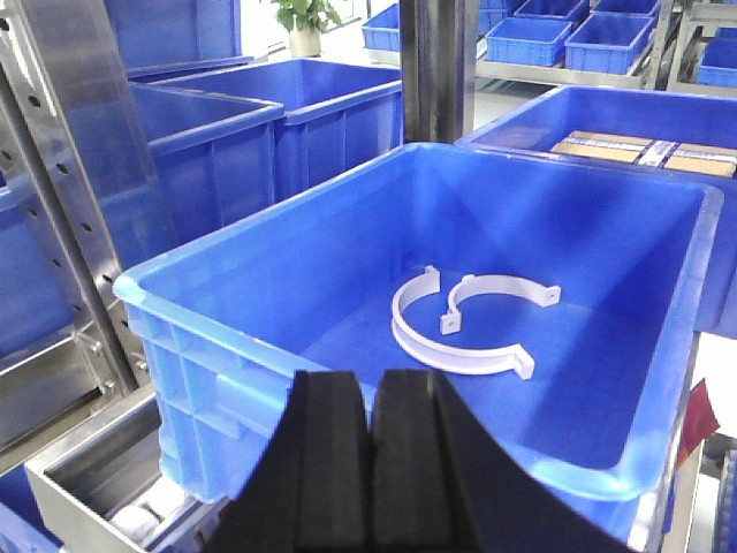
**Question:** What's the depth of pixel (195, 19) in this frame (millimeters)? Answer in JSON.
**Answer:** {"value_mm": 1164}

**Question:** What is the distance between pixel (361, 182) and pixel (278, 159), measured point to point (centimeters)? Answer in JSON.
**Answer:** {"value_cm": 26.5}

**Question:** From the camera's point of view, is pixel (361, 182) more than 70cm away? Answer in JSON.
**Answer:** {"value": false}

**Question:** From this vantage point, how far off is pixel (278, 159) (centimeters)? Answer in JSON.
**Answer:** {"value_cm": 79.9}

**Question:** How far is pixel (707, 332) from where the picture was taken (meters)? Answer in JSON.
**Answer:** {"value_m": 0.611}

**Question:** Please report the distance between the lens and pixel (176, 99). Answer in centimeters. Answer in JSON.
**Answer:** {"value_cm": 83.5}

